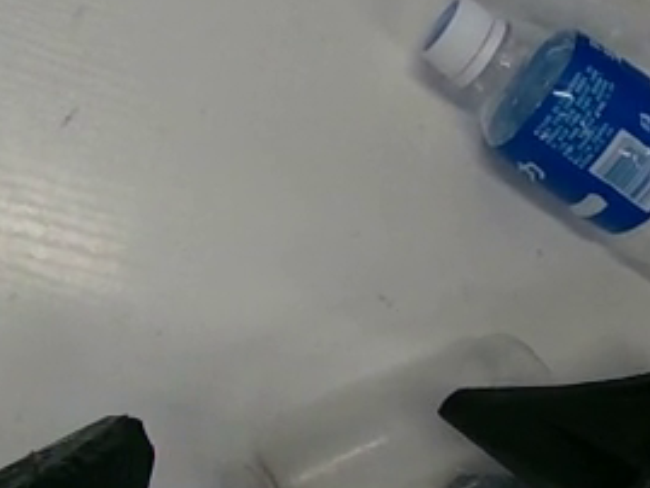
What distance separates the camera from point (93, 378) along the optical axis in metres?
0.369

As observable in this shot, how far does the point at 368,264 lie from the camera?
0.402 meters

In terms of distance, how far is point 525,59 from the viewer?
15.16 inches

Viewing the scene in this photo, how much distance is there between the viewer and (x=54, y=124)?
0.371 metres

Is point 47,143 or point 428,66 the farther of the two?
point 428,66

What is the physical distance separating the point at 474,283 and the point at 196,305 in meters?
0.121

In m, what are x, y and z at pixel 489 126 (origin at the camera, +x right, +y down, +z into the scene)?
(0.069, -0.048, 0.395)

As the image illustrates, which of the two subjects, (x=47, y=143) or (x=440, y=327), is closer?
(x=47, y=143)

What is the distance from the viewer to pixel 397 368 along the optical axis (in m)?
0.402

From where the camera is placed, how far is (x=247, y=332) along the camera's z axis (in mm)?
386

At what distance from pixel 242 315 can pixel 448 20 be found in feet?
0.465

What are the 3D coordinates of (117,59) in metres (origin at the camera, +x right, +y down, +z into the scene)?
(-0.077, -0.069, 0.378)

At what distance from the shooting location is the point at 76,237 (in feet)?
1.215

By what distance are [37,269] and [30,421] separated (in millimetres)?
57

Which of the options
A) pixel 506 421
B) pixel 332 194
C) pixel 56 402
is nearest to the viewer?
pixel 506 421

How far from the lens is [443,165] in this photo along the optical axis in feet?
1.356

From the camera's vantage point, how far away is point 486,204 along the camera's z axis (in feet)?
1.372

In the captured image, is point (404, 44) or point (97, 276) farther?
point (404, 44)

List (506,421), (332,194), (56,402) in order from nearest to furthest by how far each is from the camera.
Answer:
(506,421), (56,402), (332,194)

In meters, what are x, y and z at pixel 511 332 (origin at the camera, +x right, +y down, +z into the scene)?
(0.083, 0.039, 0.418)

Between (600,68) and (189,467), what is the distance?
0.225 metres

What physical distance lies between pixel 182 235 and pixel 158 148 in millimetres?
34

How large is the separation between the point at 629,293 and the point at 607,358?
0.033m
